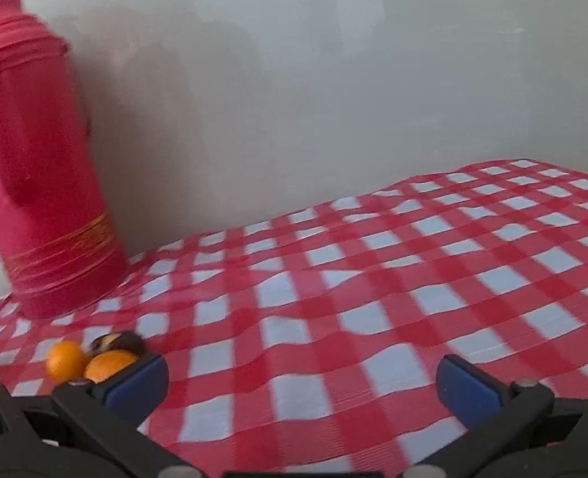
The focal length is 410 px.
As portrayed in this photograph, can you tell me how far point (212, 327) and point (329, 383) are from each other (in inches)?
4.71

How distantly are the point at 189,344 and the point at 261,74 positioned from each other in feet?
1.153

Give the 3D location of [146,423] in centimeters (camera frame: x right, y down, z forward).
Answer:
(-9.0, 11.0, 22.1)

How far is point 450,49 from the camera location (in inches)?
20.24

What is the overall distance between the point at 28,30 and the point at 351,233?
40.6 centimetres

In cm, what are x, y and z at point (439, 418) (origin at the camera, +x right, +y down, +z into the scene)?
(7.2, 8.8, 18.2)

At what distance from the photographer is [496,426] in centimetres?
6.7

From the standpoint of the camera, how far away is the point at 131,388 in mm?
103

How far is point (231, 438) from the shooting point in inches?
7.87

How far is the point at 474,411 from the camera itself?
98 mm

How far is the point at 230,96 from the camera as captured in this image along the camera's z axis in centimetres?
49.9

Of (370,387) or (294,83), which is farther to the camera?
(294,83)

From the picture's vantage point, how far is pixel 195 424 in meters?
0.215

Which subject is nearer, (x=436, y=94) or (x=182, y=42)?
(x=182, y=42)

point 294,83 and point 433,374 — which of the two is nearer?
point 433,374

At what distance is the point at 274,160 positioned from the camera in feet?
1.745

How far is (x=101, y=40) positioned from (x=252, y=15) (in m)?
0.197

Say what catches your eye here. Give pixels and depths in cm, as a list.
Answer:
- red-and-white checked tablecloth [426,283]: 30.2 cm
